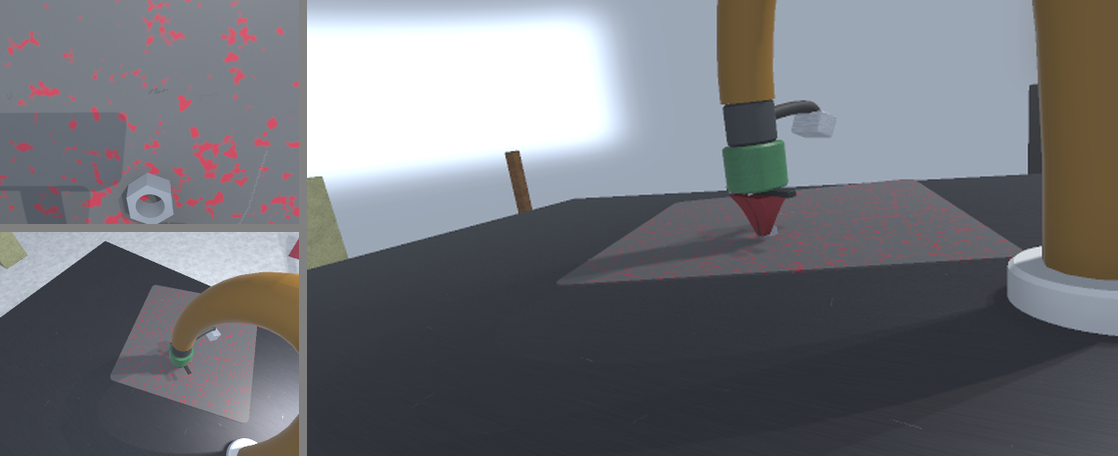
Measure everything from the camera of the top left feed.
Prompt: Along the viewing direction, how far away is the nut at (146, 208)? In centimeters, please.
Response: Close to 11.4 cm.

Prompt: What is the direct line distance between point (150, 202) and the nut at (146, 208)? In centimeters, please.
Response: Somewhere around 0.4 cm.

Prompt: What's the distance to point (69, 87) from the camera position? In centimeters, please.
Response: 10.1 cm, roughly.

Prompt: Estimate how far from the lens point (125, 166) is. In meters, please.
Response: Its depth is about 0.112 m.

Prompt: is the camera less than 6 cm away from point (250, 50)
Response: No

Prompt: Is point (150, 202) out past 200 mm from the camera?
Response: No

